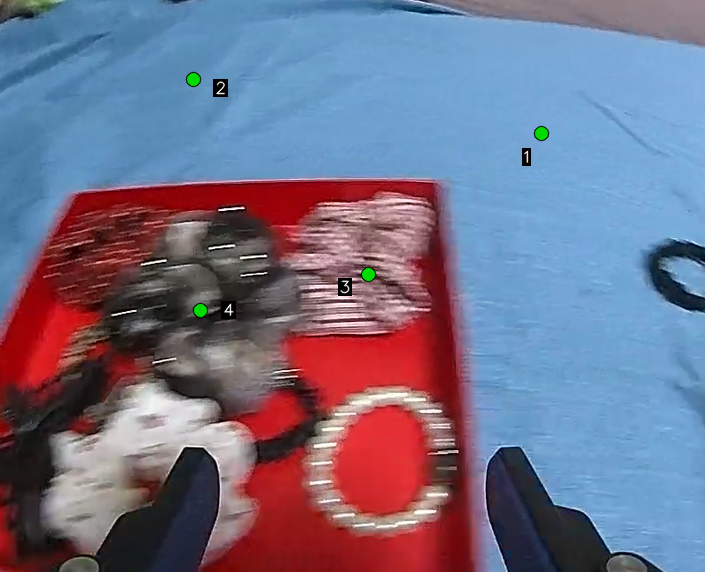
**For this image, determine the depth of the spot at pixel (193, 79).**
0.474 metres

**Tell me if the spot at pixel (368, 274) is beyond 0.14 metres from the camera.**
Yes

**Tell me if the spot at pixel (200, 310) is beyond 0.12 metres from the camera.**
Yes

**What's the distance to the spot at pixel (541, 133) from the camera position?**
0.400 metres

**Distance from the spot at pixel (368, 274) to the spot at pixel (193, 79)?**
0.310 metres

